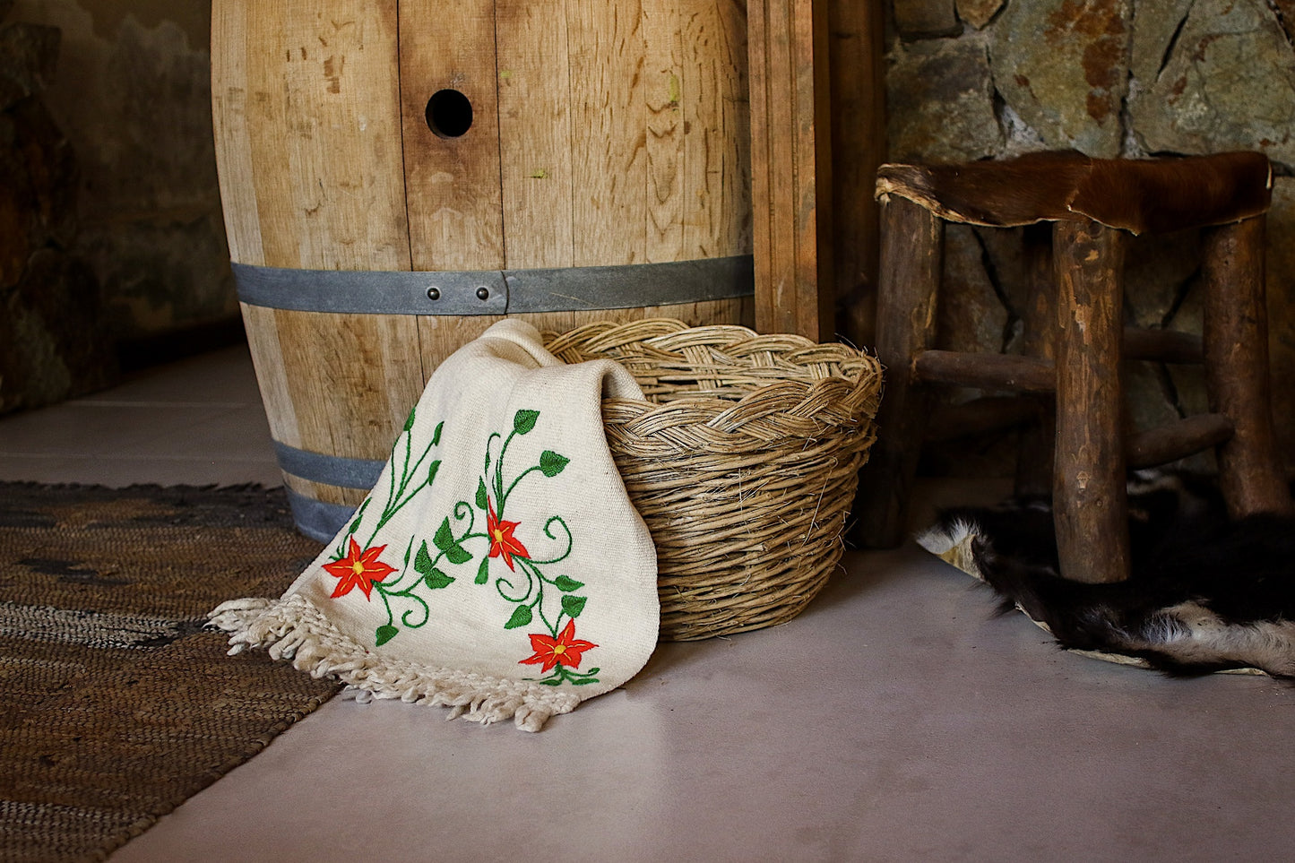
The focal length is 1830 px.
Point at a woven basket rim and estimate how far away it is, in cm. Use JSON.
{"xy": [728, 339], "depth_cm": 216.1}
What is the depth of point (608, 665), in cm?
187.9
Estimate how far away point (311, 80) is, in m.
2.121
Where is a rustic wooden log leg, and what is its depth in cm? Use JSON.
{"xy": [1089, 407], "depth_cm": 202.2}
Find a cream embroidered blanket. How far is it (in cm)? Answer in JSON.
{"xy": [483, 549], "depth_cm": 194.2}
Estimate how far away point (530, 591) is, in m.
1.919
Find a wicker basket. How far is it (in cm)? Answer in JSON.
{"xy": [735, 462], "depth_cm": 190.3}
